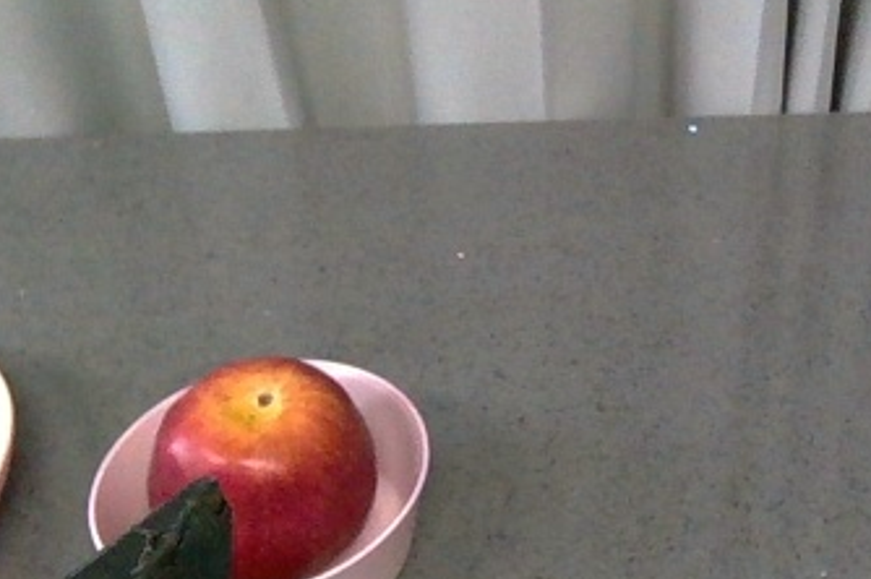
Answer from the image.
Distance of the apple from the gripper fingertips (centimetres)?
About 28.1 cm.
